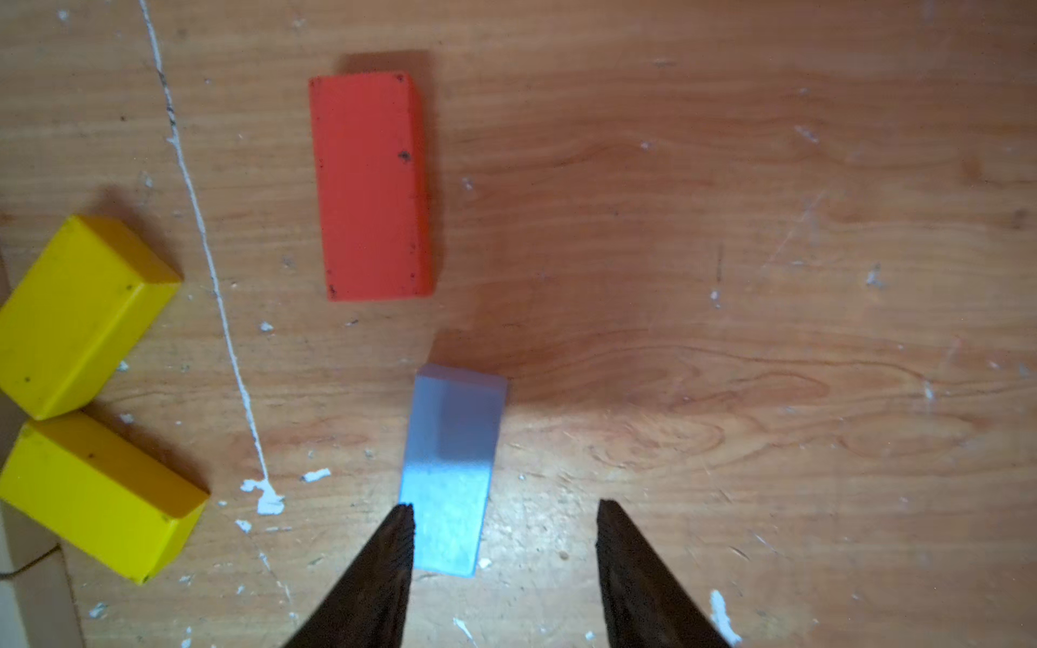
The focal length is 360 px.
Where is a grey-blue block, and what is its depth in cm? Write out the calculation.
Position in the image: (459, 397)
Endpoints: (404, 462), (490, 478)
Span in pixels = sqrt((490 - 404)**2 + (478 - 462)**2) = 87 px
Actual span ~ 2.8 cm
Depth = focal length * actual span / span in pixels = 360 * 2.8 / 87 = 11.6 cm
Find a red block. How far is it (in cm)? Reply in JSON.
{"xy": [365, 109], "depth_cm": 10.5}
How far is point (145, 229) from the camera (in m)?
0.126
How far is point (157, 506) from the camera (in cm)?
12.2
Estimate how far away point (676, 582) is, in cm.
6.7
